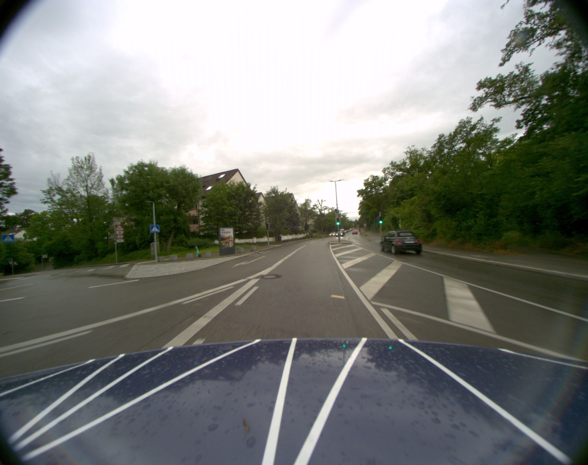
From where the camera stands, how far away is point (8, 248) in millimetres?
18141

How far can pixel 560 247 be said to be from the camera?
11594 mm

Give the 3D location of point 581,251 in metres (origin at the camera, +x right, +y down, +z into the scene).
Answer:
(13.66, 0.78, 9.84)

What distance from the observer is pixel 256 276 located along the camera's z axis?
26.5 ft

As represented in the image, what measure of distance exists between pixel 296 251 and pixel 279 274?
357 inches

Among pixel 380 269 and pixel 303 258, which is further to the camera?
pixel 303 258

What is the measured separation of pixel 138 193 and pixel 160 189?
2708mm

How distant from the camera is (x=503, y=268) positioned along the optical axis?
796 centimetres

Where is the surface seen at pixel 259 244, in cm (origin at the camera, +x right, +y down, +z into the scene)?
(-516, 144, 2983)

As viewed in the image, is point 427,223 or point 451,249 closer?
point 451,249

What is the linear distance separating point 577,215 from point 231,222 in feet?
98.0

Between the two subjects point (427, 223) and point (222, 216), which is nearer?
point (427, 223)

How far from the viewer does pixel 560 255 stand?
10958 millimetres

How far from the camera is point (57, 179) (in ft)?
103

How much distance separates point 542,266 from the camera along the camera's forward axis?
7.88 metres

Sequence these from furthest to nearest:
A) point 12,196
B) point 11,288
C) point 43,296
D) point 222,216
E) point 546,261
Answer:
point 222,216, point 12,196, point 11,288, point 546,261, point 43,296

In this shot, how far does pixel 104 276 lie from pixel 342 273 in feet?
44.2

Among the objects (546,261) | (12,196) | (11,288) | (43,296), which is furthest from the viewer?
(12,196)

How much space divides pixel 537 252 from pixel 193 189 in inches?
1123

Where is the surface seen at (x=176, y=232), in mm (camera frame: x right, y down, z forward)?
(-15769, -284, 27433)

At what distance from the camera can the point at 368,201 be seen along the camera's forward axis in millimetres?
68238

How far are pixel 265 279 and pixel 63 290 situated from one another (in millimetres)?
8391

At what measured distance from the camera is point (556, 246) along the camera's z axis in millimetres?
11708
